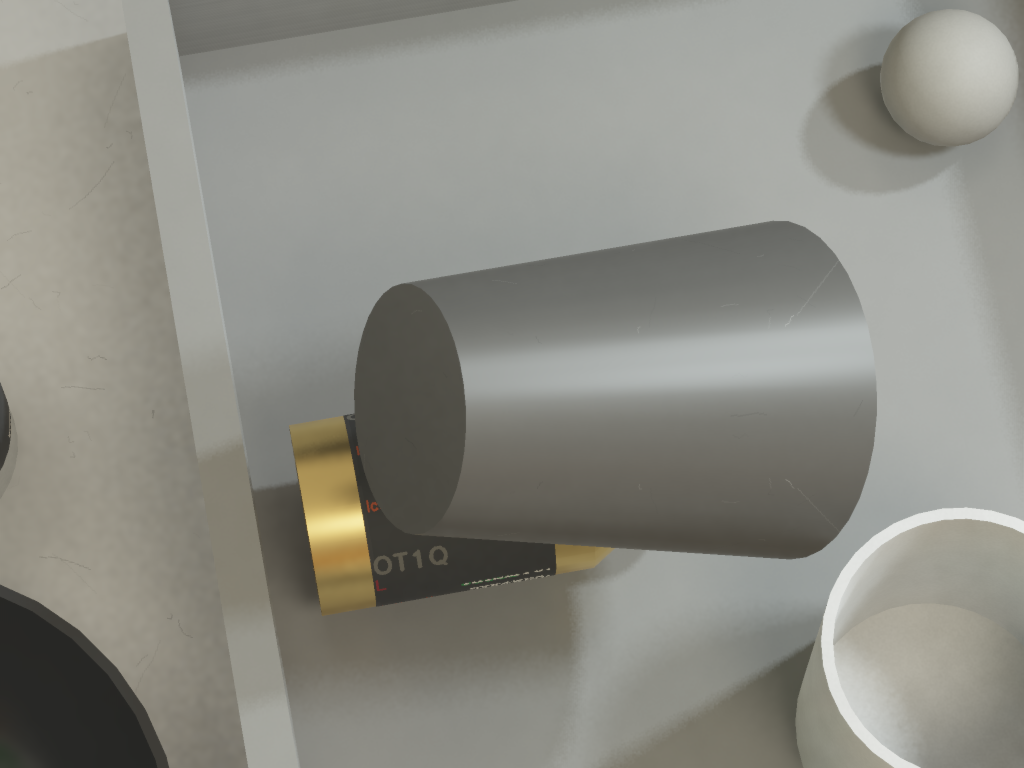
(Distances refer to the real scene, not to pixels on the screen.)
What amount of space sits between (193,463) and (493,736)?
11.8 centimetres

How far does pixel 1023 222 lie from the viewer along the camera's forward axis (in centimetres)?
101.3

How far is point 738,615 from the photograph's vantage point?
0.971 m

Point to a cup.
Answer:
(626, 398)

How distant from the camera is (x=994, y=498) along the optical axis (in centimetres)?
98.4

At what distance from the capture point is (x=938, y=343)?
100.0cm

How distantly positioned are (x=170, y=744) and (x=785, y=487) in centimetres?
20.1

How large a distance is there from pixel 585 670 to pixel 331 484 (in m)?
0.094

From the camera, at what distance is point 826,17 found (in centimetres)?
103.6

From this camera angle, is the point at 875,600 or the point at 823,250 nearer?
the point at 823,250

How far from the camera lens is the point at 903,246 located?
101.1 centimetres

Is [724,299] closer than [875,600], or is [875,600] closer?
[724,299]

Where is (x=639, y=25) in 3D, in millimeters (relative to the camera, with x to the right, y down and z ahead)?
(38, -107, 1035)

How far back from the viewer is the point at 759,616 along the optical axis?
3.186ft

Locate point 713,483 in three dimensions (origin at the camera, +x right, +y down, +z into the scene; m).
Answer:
(0.050, 0.025, 0.860)

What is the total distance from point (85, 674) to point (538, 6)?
0.252 m

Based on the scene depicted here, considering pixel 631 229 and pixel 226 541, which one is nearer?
pixel 226 541

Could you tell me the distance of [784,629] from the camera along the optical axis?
97.0 cm
